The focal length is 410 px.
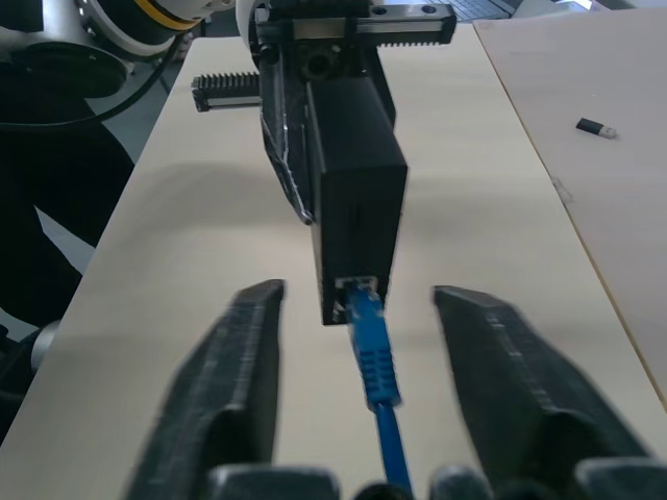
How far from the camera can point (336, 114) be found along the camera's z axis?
0.333 ft

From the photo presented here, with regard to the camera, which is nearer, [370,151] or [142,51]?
[370,151]

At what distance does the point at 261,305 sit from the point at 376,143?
0.148 ft

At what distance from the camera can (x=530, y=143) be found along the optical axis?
1.275 ft

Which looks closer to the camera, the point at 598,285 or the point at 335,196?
the point at 335,196

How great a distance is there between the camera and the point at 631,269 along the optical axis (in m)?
0.29

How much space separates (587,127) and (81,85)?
430mm

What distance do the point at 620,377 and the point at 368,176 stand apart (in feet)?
0.80

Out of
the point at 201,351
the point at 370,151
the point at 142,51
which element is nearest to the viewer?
the point at 201,351

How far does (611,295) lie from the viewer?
0.28 metres

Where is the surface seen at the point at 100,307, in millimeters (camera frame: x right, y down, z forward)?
(-157, 40, 282)

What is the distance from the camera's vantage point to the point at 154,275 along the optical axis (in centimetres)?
29.9

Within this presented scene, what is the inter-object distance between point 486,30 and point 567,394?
1.960ft

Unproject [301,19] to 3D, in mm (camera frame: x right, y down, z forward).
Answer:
(-9, -79, 141)

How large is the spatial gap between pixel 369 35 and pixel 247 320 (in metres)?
0.12

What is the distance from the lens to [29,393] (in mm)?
245

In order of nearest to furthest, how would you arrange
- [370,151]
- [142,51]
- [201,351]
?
[201,351] < [370,151] < [142,51]

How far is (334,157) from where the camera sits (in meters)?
0.09

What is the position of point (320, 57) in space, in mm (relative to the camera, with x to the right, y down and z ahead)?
(-3, -65, 140)

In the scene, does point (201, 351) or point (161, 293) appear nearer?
point (201, 351)

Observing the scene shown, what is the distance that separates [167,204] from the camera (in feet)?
1.13

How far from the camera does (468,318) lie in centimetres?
8.1

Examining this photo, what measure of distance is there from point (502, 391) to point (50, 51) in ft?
0.99
